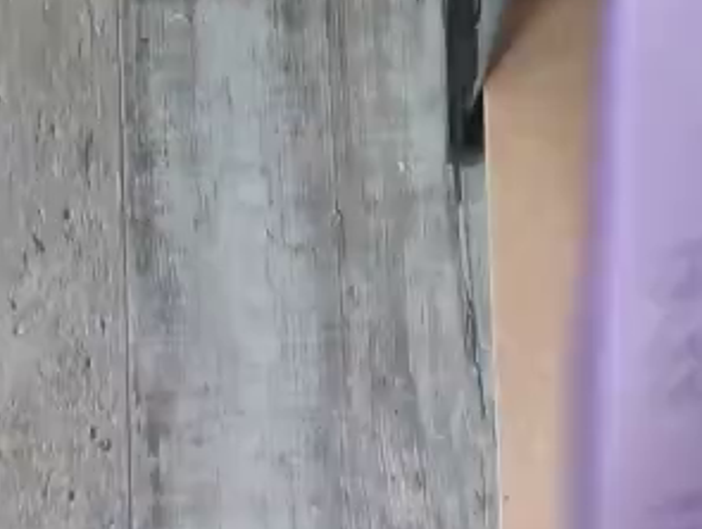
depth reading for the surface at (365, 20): 0.382 m
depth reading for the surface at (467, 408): 0.374 m
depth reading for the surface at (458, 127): 0.377 m
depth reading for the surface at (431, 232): 0.377 m
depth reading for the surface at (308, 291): 0.376 m
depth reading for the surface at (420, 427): 0.373 m
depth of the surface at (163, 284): 0.377 m
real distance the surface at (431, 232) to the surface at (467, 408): 0.047 m
